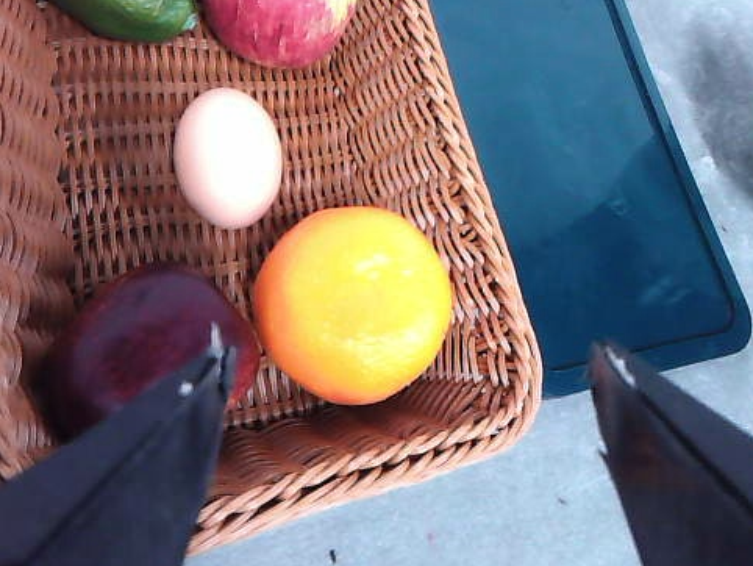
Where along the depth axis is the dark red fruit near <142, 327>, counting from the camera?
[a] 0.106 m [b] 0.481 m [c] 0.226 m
c
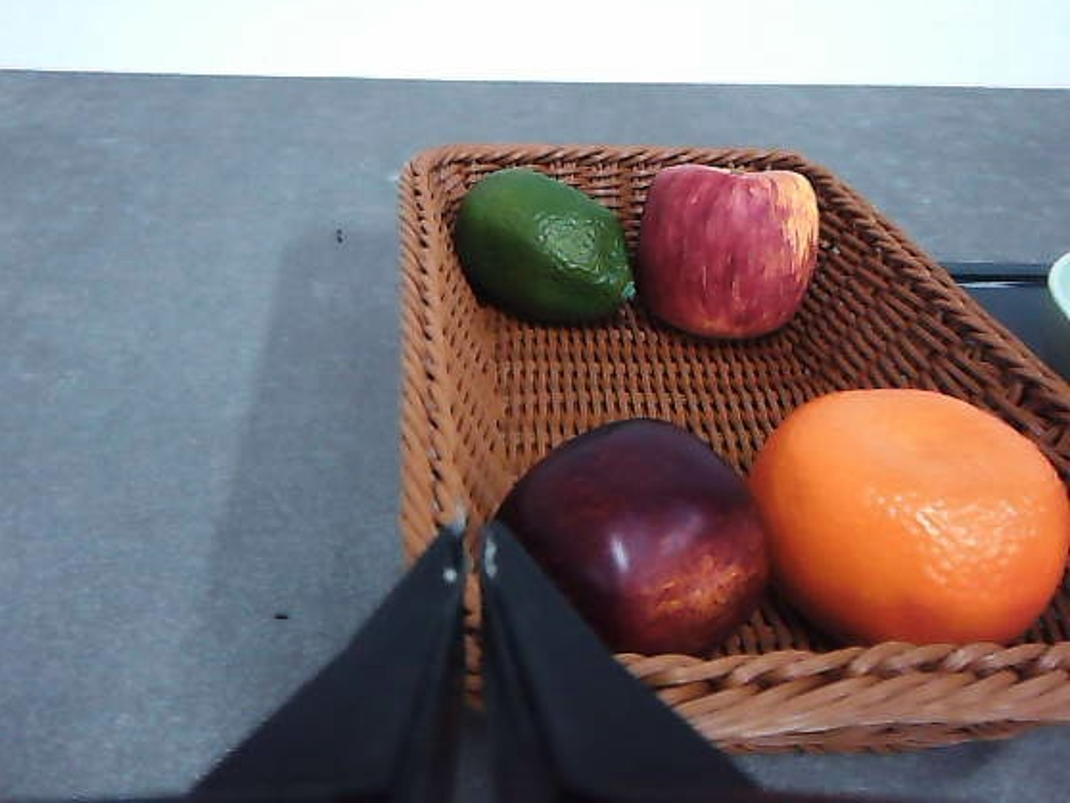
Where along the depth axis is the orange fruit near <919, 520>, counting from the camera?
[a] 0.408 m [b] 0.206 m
b
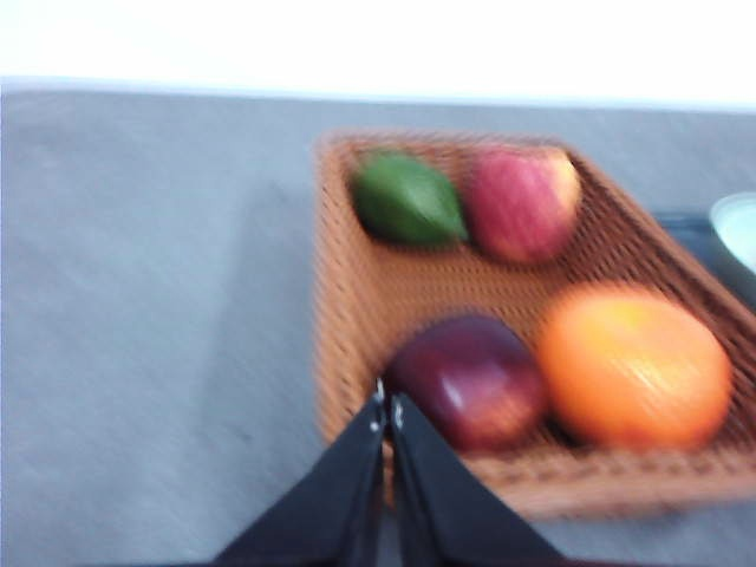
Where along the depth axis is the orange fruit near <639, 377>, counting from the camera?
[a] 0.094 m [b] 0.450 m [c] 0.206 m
c
